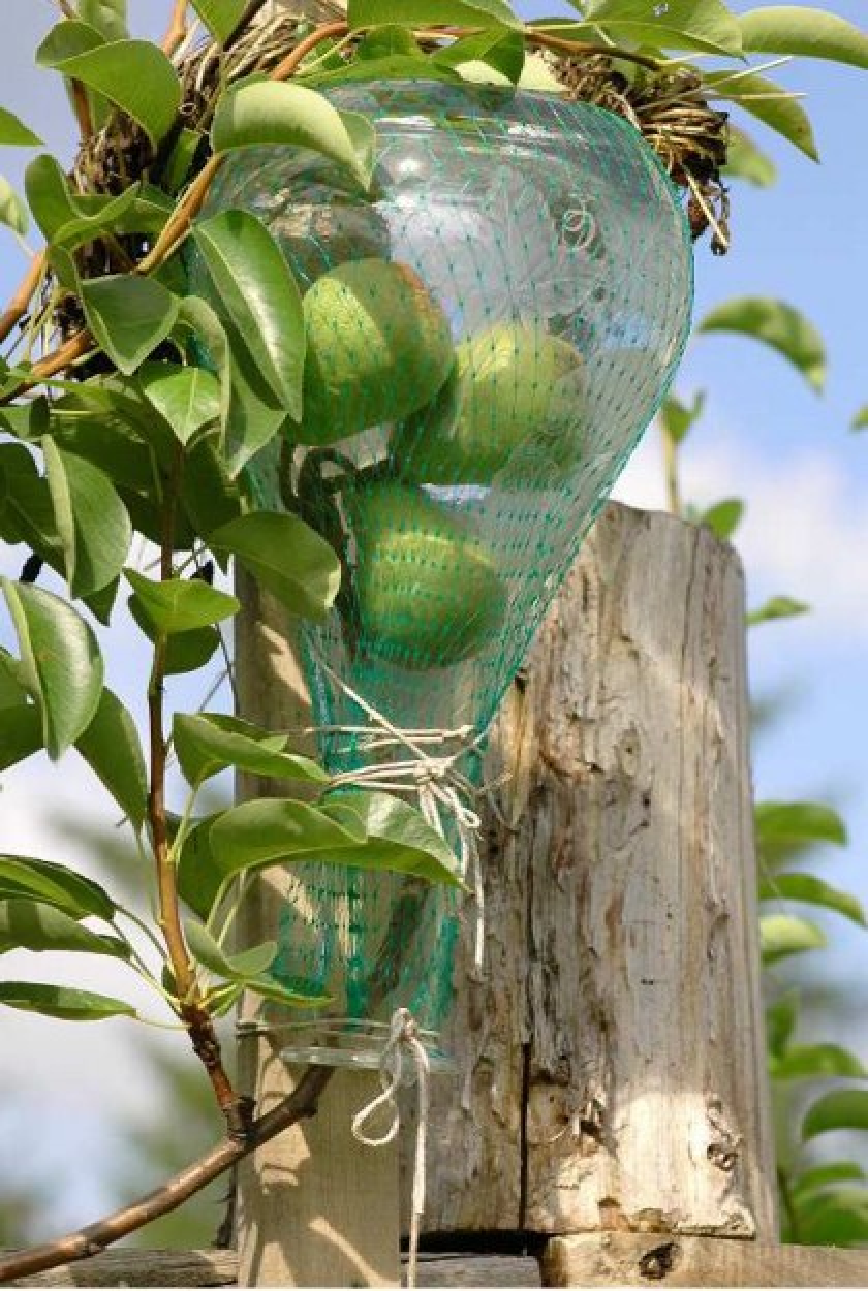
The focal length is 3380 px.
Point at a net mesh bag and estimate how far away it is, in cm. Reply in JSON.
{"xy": [449, 455], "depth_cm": 104.0}
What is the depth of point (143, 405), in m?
1.048
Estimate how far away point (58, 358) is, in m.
1.082
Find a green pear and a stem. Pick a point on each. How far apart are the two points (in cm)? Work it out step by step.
Green pear: pixel (368, 350), depth ≈ 102.0 cm
Stem: pixel (166, 868), depth ≈ 103.6 cm
Gap across the image ≈ 16.9 cm
Depth gap = 103.6 - 102.0 = 1.6 cm
Distance = √(gap across the image² + depth gap²) = √(16.9² + 1.6²) = 17.0 cm
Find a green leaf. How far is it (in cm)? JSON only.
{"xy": [259, 298], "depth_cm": 100.4}
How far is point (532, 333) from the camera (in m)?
1.051
